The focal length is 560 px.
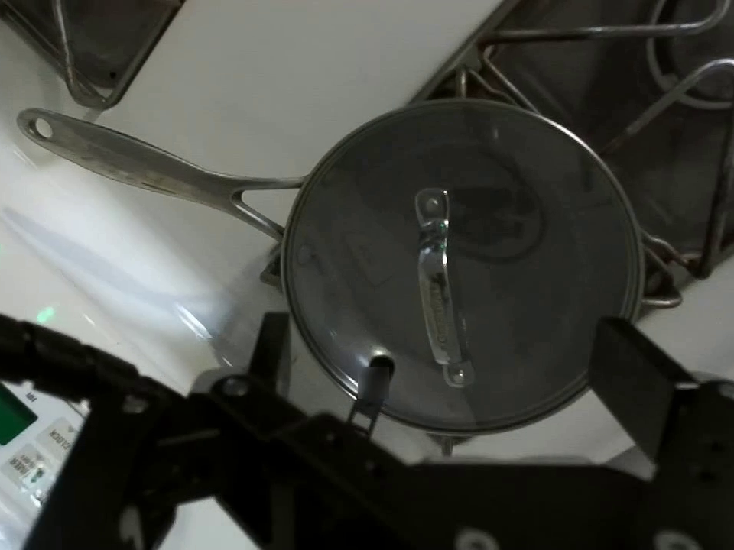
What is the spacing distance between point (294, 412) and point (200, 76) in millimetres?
368

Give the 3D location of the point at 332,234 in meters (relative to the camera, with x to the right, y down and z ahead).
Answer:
(-0.022, -0.025, 0.348)

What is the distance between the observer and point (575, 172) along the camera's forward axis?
30.7 cm

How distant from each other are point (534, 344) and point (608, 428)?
13.3 centimetres

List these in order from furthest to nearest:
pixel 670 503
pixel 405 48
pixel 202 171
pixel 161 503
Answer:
1. pixel 405 48
2. pixel 202 171
3. pixel 161 503
4. pixel 670 503

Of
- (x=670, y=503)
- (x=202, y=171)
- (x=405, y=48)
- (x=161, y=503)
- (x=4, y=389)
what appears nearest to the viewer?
(x=670, y=503)

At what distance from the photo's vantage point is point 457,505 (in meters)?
0.076

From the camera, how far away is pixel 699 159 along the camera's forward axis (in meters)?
0.363

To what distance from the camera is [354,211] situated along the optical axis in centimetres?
34.4

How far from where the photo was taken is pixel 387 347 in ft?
1.171

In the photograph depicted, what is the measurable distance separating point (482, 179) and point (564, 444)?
0.237 metres

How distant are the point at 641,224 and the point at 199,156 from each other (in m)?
0.322

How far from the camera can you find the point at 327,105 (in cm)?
40.1

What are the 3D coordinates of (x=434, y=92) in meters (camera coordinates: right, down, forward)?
(0.045, -0.124, 0.384)

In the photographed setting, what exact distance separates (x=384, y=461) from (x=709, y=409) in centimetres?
6.7

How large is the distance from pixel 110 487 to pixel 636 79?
0.375 metres

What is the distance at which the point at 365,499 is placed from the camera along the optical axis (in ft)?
0.256

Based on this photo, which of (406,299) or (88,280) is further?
(88,280)

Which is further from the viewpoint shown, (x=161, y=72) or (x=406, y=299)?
(x=161, y=72)

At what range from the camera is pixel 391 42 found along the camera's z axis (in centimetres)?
37.9

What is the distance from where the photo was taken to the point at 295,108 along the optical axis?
1.332ft

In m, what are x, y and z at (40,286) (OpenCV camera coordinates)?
(-0.194, 0.007, 0.322)

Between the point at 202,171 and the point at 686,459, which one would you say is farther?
the point at 202,171
